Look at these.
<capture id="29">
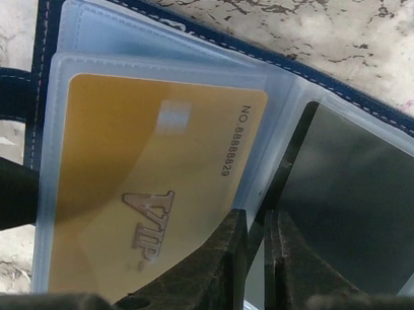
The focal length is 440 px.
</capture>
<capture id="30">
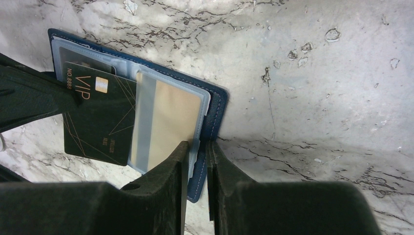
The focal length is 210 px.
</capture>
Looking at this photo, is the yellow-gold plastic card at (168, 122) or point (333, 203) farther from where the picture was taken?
the yellow-gold plastic card at (168, 122)
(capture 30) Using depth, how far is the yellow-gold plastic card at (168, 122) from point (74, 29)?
10.8 centimetres
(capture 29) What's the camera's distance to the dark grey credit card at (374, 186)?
12.7 centimetres
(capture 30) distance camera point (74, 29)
16.7 centimetres
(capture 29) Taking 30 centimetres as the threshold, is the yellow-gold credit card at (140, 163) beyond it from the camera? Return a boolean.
false
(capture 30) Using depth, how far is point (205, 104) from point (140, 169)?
9.2 centimetres
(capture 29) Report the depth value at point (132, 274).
14.5 centimetres
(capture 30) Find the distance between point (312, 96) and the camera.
11.1 centimetres
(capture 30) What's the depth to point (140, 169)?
18.5 centimetres
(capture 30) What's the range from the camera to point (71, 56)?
16.3 centimetres
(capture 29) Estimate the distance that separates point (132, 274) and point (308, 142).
7.0 centimetres
